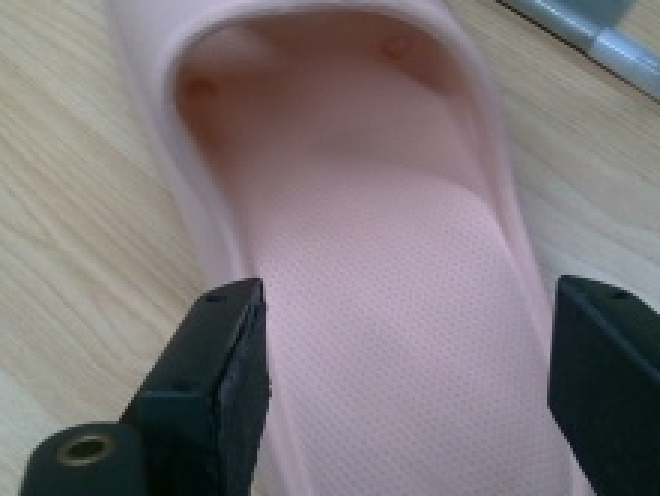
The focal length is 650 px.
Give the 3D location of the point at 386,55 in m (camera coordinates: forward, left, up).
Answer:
(0.214, -0.019, 0.063)

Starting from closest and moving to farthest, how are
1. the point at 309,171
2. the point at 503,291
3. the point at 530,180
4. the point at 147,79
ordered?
the point at 147,79 < the point at 503,291 < the point at 309,171 < the point at 530,180

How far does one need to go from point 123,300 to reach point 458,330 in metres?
0.11

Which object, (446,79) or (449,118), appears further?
(449,118)

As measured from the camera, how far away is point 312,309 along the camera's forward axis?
171 millimetres

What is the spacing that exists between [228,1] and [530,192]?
0.393ft

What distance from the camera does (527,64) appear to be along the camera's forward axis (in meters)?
0.23

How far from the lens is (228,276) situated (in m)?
0.17

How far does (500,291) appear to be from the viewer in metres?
0.17

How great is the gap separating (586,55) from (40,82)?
0.640 feet

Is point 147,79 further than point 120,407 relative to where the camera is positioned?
No

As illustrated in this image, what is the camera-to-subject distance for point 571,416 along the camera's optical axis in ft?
0.30

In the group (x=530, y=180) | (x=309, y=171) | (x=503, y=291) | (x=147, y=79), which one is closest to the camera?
(x=147, y=79)

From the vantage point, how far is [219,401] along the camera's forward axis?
7.1 cm

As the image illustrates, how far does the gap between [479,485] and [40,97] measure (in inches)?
7.67

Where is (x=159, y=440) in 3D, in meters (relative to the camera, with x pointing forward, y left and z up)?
(0.070, 0.018, -0.021)

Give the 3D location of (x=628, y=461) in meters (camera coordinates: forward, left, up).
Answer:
(0.076, -0.037, -0.026)

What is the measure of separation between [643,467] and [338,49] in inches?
6.82

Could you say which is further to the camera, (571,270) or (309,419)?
(571,270)

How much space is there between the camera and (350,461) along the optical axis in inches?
6.15

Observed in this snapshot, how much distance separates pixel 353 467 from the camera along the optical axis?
0.16 metres

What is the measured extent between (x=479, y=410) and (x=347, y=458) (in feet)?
0.11

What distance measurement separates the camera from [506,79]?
0.755 feet
